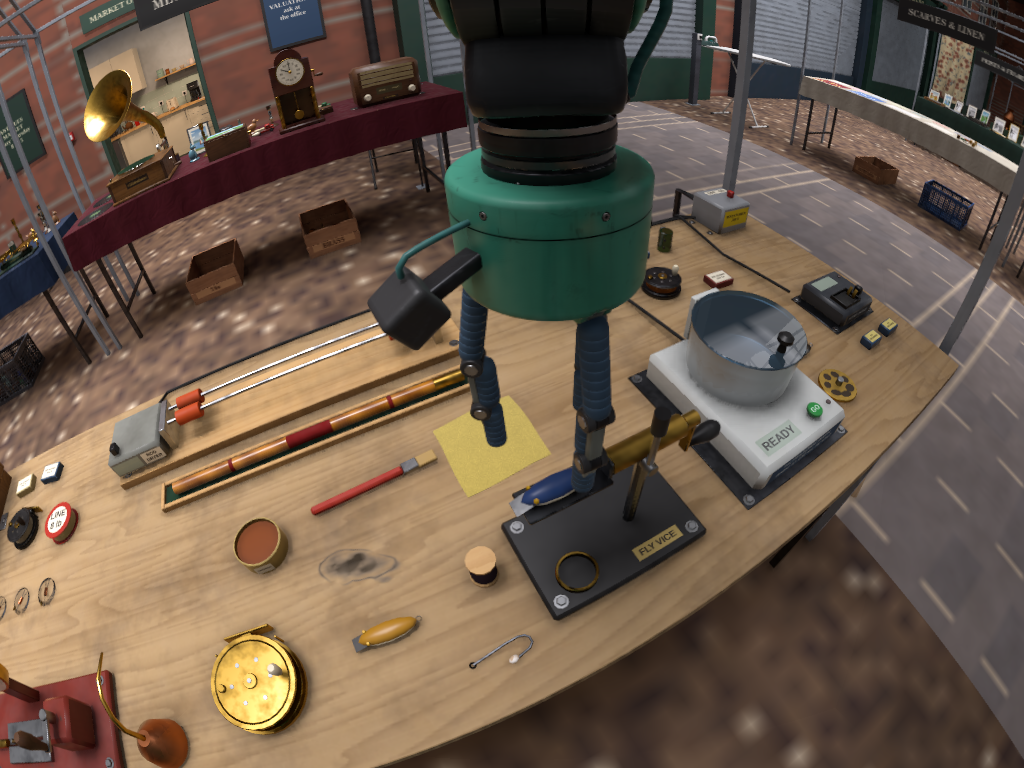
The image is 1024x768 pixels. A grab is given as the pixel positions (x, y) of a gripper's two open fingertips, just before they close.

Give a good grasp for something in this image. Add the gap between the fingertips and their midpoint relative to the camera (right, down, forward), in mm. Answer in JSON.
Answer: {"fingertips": [[240, 573], [286, 523]], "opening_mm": 88, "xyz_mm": [-306, 202, 512]}

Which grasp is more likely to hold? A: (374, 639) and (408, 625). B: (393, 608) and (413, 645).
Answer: B

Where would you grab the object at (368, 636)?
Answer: [[378, 618], [391, 652]]

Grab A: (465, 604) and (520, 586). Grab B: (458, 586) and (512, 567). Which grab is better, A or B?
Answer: B

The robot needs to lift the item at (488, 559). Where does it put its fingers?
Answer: [[460, 578], [506, 564]]

